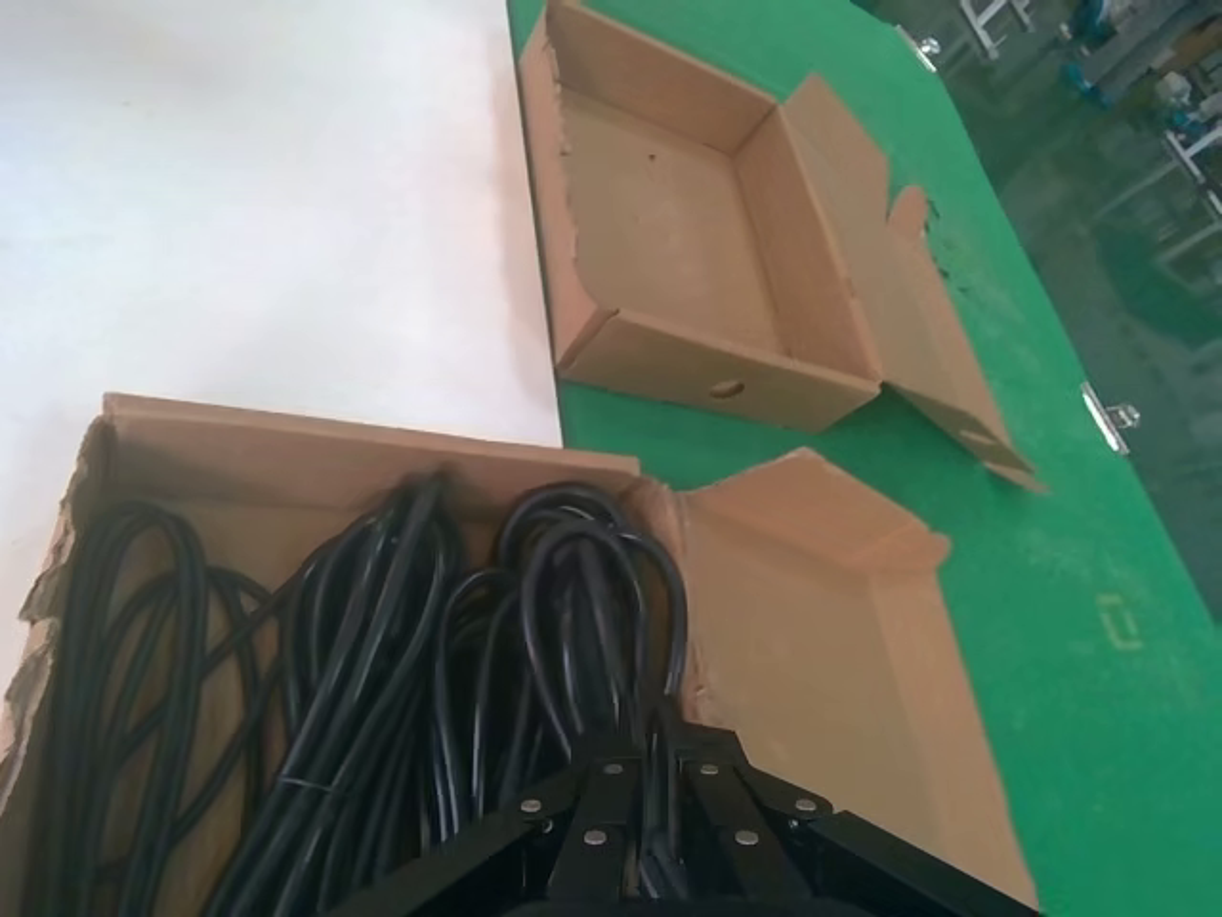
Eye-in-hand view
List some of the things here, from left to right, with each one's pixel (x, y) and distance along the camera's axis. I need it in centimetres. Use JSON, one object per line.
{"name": "white paper sheet", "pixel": [316, 207], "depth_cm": 33.3}
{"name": "brown cardboard box", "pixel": [711, 241], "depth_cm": 48.1}
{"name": "brown cardboard box", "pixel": [821, 633], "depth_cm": 34.7}

